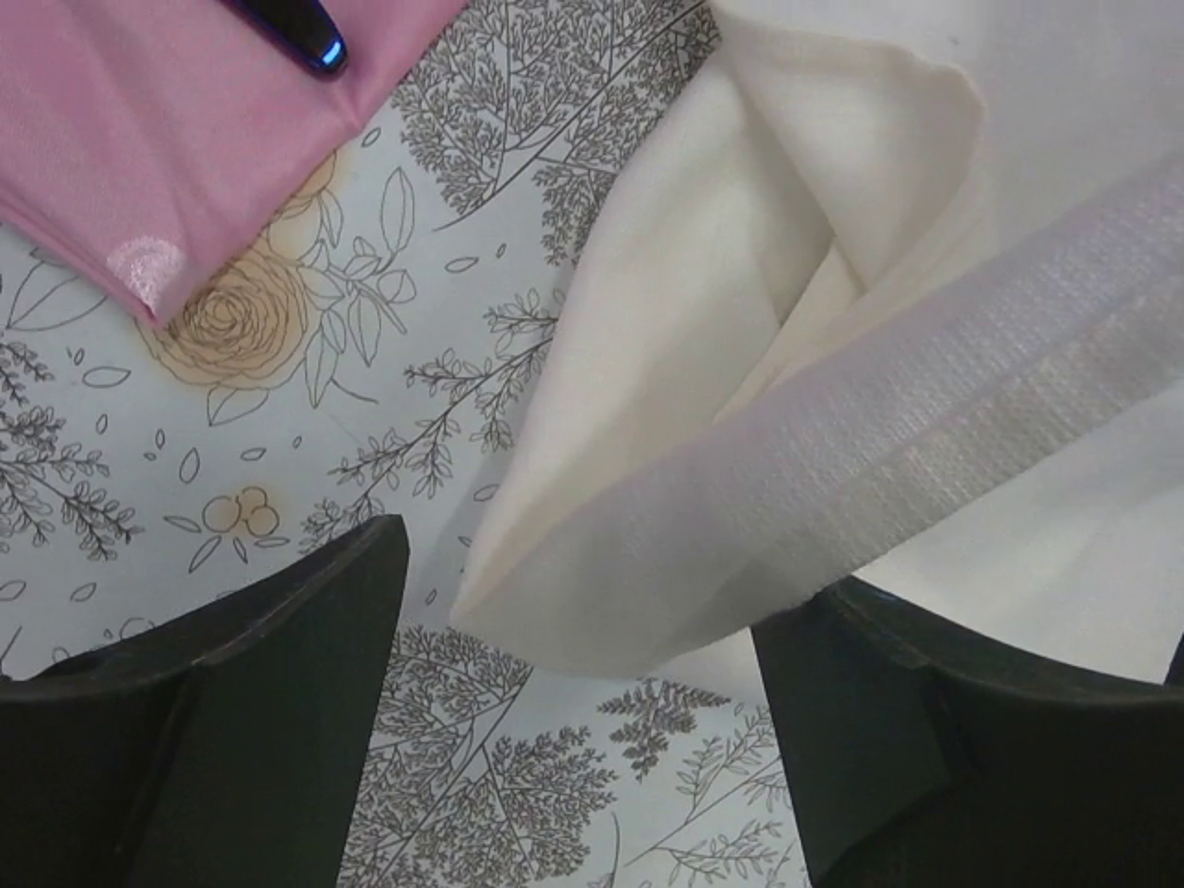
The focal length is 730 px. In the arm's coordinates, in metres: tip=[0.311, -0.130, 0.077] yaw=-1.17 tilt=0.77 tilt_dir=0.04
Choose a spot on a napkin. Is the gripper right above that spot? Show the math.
Napkin: at (783, 324)
Where the gripper would land: (505, 481)
Offset right in the image ≈ 0.076 m
Offset up in the image ≈ 0.044 m
Image right, in the arm's axes = (cos(yaw), sin(yaw)) = (cos(-1.17), sin(-1.17)) = (0.390, -0.921)
Image up, in the arm's axes = (-sin(yaw), cos(yaw)) = (0.921, 0.390)
Move = offset right × image right + offset up × image up = 0.076 × (0.390, -0.921) + 0.044 × (0.921, 0.390) = (0.070, -0.053) m
Goal = tip + move = (0.311, -0.130) + (0.070, -0.053) = (0.381, -0.183) m
Distance to move = √(0.070² + (-0.053)²) = 0.088 m
Lined up (within 0.02 m)? 0.088 ≥ 0.02, so no
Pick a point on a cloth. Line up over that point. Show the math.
Cloth: at (158, 130)
Where the gripper would land: (505, 481)
Offset right in the image ≈ -0.078 m
Offset up in the image ≈ 0.084 m
Image right, in the arm's axes = (cos(yaw), sin(yaw)) = (cos(-1.17), sin(-1.17)) = (0.390, -0.921)
Image up, in the arm's axes = (-sin(yaw), cos(yaw)) = (0.921, 0.390)
Move = offset right × image right + offset up × image up = -0.078 × (0.390, -0.921) + 0.084 × (0.921, 0.390) = (0.047, 0.105) m
Goal = tip + move = (0.311, -0.130) + (0.047, 0.105) = (0.358, -0.025) m
Distance to move = √(0.047² + 0.105²) = 0.115 m
Lined up already (within 0.02 m)? 0.115 ≥ 0.02, so no
